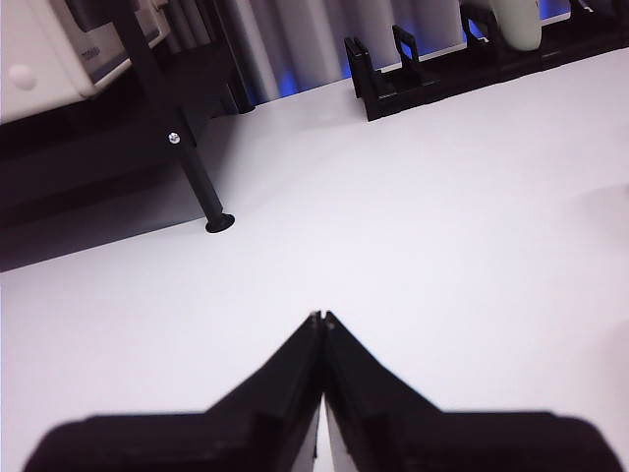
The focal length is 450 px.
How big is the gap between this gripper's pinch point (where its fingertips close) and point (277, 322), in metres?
0.166

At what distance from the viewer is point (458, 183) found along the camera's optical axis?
14.79 inches

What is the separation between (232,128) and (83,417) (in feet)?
1.595

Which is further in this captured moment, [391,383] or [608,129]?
[608,129]

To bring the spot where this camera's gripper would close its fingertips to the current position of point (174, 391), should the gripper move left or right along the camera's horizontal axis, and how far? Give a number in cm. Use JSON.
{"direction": "left", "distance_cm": 8.8}

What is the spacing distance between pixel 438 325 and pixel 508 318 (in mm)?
38

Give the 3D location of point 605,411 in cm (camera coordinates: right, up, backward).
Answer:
(12.3, -7.6, -19.3)

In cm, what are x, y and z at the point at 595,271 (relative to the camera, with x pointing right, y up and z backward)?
(15.7, -2.0, -25.8)

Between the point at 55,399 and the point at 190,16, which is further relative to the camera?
the point at 190,16

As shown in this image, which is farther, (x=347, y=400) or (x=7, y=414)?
(x=7, y=414)

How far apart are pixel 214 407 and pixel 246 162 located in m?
0.480

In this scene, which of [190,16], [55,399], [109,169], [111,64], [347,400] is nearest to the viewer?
[347,400]

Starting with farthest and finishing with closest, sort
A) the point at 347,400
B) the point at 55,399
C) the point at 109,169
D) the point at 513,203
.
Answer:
the point at 109,169, the point at 513,203, the point at 55,399, the point at 347,400

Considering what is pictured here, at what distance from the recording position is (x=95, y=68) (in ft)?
1.219

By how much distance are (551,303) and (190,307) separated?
9.45 inches

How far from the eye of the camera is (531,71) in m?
0.533

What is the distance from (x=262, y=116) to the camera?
683mm

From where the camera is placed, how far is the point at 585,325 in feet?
0.758

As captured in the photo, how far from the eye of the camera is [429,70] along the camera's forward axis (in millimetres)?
581

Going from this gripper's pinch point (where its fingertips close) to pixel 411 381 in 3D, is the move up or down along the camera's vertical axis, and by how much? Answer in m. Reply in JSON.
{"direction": "down", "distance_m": 0.048}

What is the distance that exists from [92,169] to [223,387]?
0.734ft

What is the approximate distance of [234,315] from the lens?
1.018 ft

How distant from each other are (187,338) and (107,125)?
0.637 ft

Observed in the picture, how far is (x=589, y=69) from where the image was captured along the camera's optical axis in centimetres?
50.0

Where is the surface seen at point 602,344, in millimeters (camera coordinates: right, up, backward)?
(137, -53, -219)

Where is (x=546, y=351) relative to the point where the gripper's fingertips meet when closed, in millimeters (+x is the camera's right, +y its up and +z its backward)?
(113, -31, -92)

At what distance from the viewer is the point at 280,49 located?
729 millimetres
